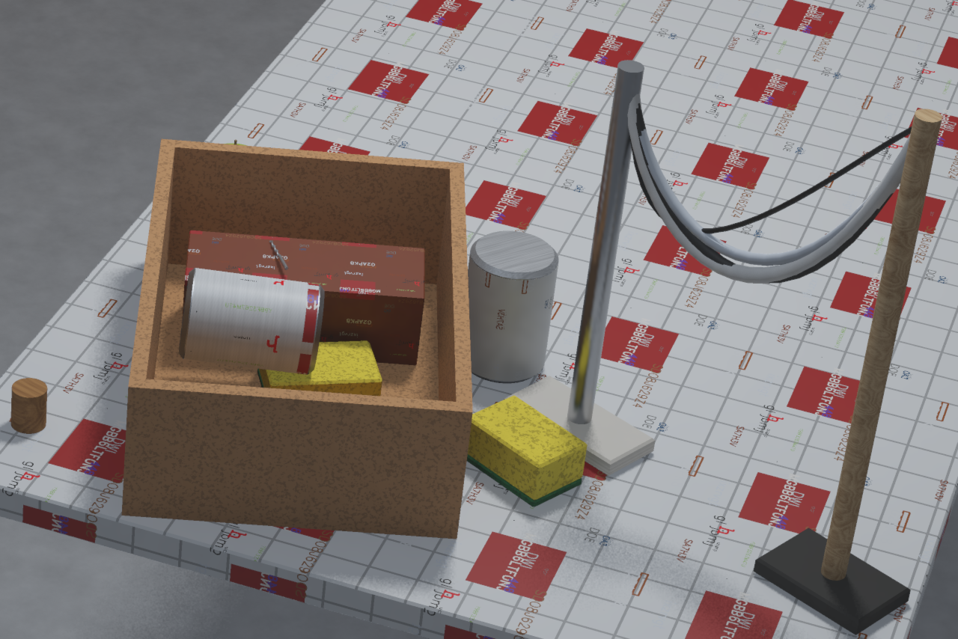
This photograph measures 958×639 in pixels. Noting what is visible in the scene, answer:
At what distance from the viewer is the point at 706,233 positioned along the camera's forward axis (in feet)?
7.720

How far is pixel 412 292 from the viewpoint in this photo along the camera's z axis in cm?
254.9

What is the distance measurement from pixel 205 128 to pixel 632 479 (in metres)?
2.431

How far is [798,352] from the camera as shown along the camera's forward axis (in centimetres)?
267.4

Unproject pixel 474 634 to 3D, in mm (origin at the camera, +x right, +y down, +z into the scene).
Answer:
(-4, 237, 2315)

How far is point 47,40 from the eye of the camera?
500.5cm

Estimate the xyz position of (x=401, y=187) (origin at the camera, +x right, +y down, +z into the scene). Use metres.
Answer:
(-0.067, -0.114, 2.646)

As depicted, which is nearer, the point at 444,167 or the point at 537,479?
the point at 537,479

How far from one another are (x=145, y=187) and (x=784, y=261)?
96.72 inches

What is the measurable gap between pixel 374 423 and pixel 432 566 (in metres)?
0.122

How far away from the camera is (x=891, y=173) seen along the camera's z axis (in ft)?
7.215

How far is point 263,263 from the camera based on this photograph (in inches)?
100.75

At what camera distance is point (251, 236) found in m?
2.587

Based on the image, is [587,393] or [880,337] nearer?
[880,337]

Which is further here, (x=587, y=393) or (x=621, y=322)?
(x=621, y=322)

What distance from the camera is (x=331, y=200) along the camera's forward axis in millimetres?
2652

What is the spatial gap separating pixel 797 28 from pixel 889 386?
668 millimetres
